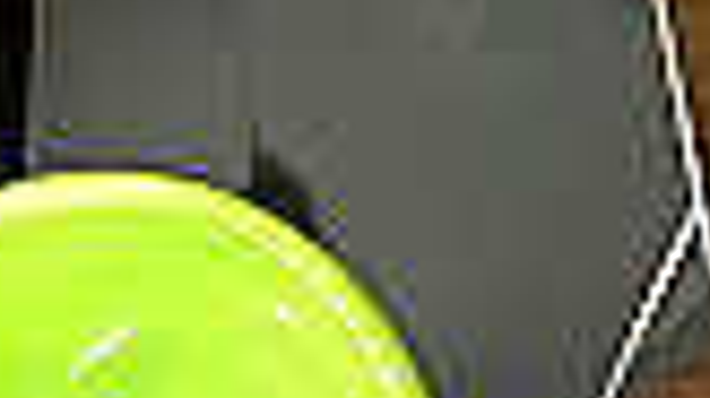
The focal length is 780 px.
Can you tell how far point (359, 21) is from the camera in millimetres?
=> From where the picture was taken, point (359, 21) is about 443 mm away.
If I'm looking through this camera, how far away is the yellow-green bowl at (108, 393) in millimetres?
=> The photo places the yellow-green bowl at (108, 393) at a depth of 155 mm.
How far away from the viewer does point (437, 393) sit in millimetres?
=> From where the picture was taken, point (437, 393) is about 407 mm away.
Need depth of point (575, 177) from the camera. (in millimetres)
=> The z-distance from the camera to point (575, 177) is 401 mm.
What's the depth to point (116, 125) in millimetres?
=> The distance from the camera to point (116, 125) comes out to 535 mm.
At what distance from the camera does point (238, 350) appear in millimetres?
=> From where the picture was taken, point (238, 350) is about 164 mm away.
Between point (30, 4) and point (575, 385), which is further from where the shot was taken?
=> For point (575, 385) versus point (30, 4), the deeper object is point (30, 4).
Not the pixel distance, the real one: how far is point (116, 125) from point (575, 177) in millimetres?
=> The distance from point (116, 125) to point (575, 177) is 310 mm.
